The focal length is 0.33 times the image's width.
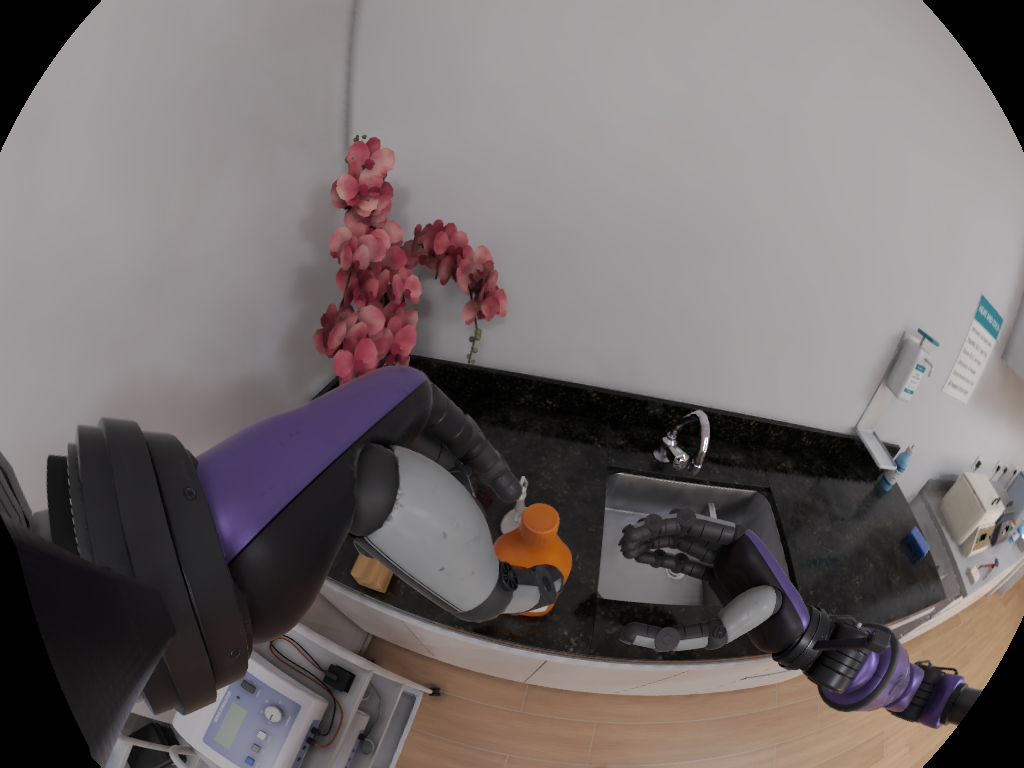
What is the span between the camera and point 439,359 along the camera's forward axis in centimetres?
87.2

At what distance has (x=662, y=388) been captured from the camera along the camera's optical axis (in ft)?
2.513

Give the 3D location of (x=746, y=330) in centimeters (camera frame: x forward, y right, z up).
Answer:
(63.0, 52.7, 12.0)

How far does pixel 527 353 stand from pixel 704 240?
476 millimetres

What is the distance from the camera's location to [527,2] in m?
0.353

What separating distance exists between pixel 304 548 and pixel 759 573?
45.3 cm

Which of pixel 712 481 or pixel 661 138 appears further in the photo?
pixel 712 481

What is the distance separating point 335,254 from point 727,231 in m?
0.711

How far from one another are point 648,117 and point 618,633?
888mm

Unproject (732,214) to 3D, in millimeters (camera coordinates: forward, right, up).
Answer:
(511, 435, 335)

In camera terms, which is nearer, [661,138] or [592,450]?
[661,138]

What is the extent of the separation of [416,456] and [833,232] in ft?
2.859

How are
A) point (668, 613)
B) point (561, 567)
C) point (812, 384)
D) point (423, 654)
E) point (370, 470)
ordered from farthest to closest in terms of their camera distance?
point (423, 654) > point (812, 384) > point (668, 613) > point (561, 567) > point (370, 470)

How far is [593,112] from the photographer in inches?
18.80

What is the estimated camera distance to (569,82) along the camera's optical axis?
1.479 ft

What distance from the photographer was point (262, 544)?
0.209ft

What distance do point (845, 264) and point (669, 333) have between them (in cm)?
48.9

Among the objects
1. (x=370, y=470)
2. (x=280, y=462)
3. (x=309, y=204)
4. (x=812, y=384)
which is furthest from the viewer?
(x=812, y=384)

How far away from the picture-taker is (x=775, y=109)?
35.5 centimetres

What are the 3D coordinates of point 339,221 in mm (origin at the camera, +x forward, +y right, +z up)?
(664, -407, 383)

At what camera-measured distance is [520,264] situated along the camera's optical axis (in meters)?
0.688

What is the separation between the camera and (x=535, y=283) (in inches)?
27.73

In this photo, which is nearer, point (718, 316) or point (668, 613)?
point (668, 613)
